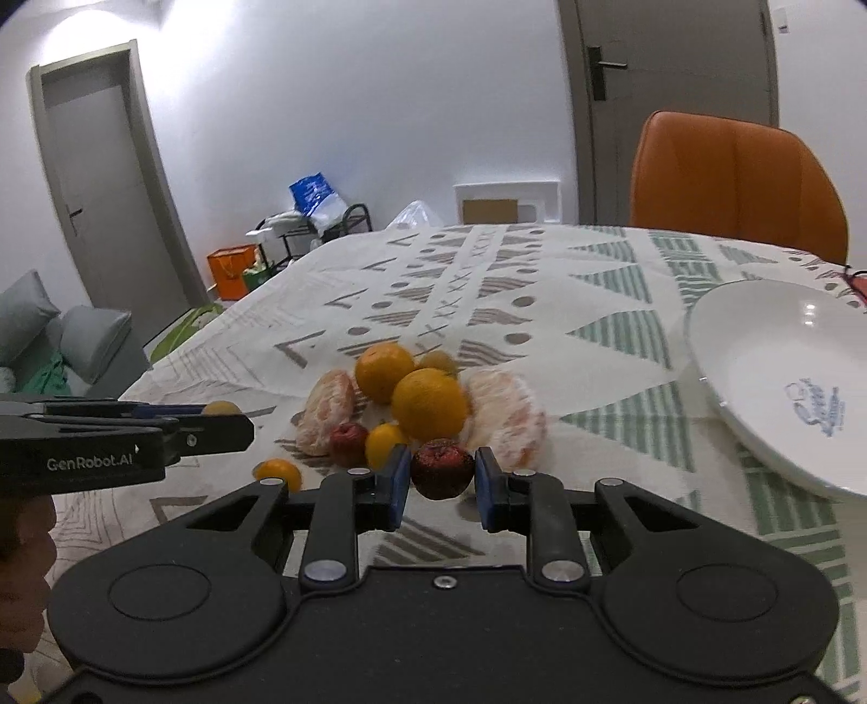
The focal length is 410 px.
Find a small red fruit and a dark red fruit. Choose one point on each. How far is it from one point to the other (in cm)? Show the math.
Small red fruit: pixel (350, 442), depth ≈ 21.1 cm
Dark red fruit: pixel (442, 469), depth ≈ 12.4 cm
Gap in the image plane ≈ 5.1 cm
Depth gap = 21.1 - 12.4 = 8.7 cm
Distance = sqrt(gap in the image plane^2 + depth gap^2) = sqrt(5.1^2 + 8.7^2) = 10.1 cm
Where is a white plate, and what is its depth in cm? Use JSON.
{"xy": [759, 352], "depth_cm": 22.0}
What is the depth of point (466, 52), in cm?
131.2
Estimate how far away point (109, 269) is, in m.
1.796
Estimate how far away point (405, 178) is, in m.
1.746
